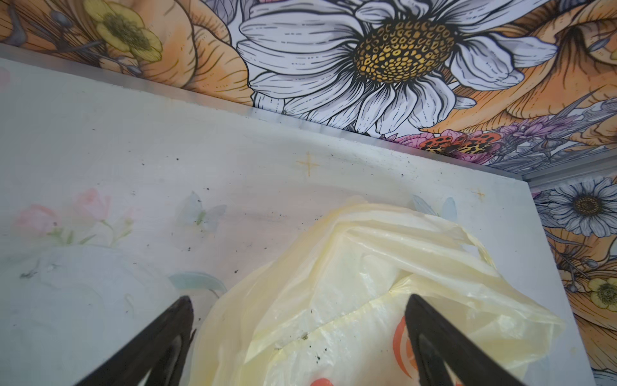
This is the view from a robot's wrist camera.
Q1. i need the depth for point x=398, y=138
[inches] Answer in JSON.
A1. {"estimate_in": 16}

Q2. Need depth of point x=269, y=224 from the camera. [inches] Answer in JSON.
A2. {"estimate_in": 10}

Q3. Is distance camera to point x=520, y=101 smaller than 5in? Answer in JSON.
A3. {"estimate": false}

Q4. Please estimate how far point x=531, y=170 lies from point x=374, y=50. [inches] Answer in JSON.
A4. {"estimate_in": 23}

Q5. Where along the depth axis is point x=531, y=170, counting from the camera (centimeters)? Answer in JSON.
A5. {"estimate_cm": 53}

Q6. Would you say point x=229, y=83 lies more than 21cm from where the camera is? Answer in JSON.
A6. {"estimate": true}

